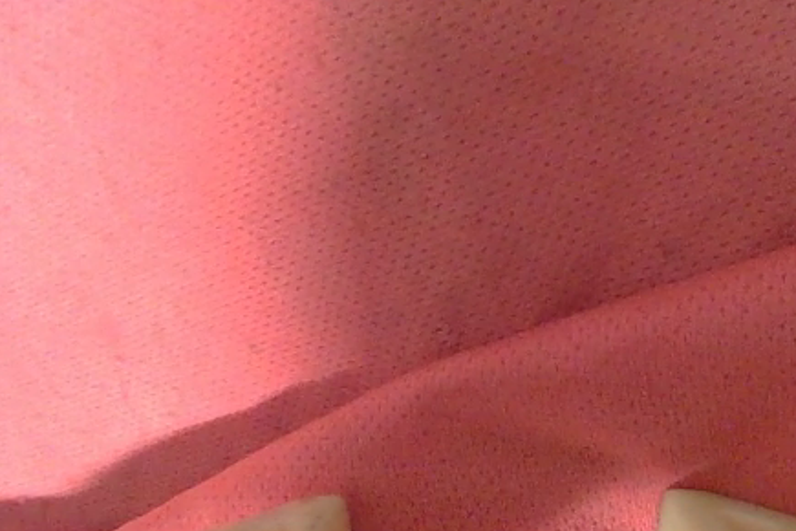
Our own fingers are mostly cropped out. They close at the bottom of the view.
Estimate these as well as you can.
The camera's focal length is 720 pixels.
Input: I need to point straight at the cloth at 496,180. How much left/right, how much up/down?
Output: Left: 0.001 metres, up: 0.042 metres.
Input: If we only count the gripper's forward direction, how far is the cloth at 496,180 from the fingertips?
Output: About 0.015 metres.
